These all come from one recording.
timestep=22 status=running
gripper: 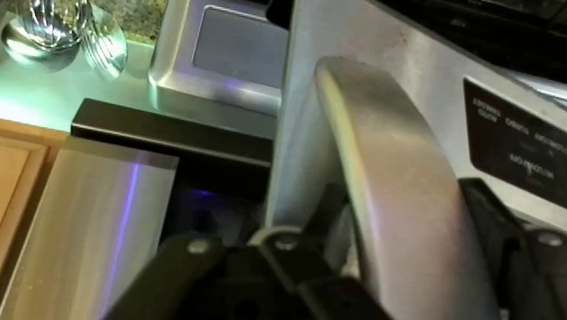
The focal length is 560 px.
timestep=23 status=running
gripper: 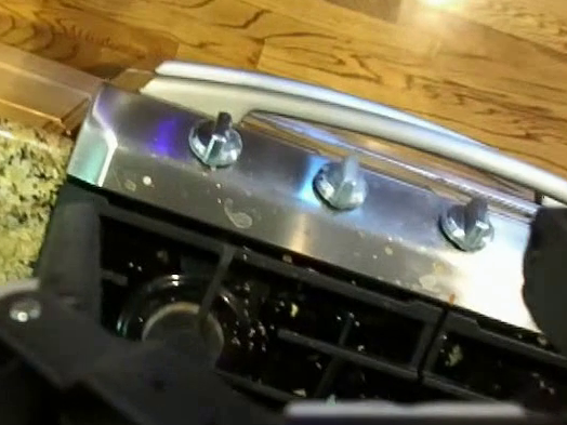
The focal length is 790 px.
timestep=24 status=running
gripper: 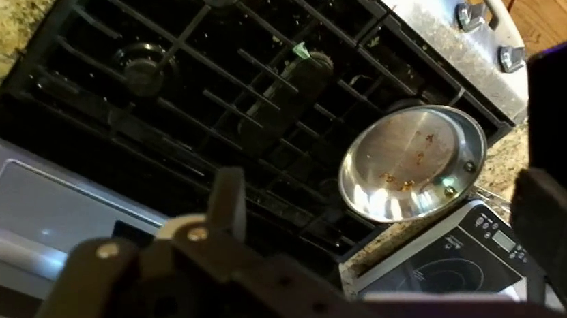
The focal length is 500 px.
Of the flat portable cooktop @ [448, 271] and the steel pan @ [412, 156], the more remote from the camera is the flat portable cooktop.
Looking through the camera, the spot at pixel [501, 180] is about 1.05 metres away.
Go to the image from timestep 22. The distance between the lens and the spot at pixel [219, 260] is 0.12 metres.
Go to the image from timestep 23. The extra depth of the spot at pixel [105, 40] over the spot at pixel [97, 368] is 1.59 metres.
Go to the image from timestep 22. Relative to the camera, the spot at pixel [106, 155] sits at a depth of 0.36 metres.
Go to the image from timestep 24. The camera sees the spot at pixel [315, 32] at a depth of 0.78 metres.
